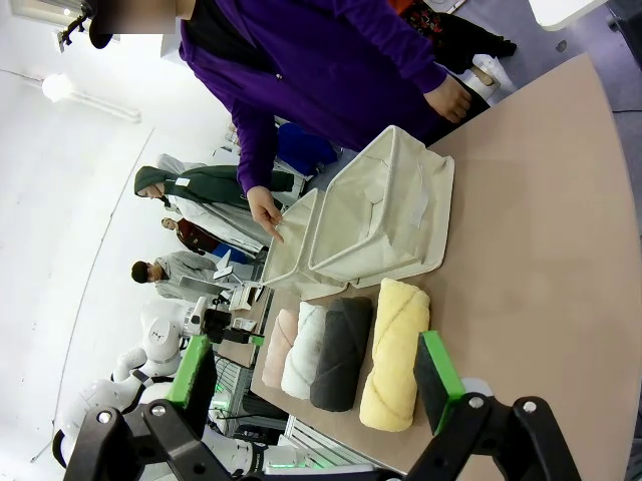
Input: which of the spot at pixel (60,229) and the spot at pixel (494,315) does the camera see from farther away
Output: The spot at pixel (60,229)
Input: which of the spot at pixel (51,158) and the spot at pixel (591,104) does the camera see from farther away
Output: The spot at pixel (51,158)
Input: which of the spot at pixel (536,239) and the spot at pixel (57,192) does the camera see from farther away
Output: The spot at pixel (57,192)
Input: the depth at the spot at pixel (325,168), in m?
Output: 3.81 m
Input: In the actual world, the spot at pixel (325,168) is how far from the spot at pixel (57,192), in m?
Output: 4.17 m
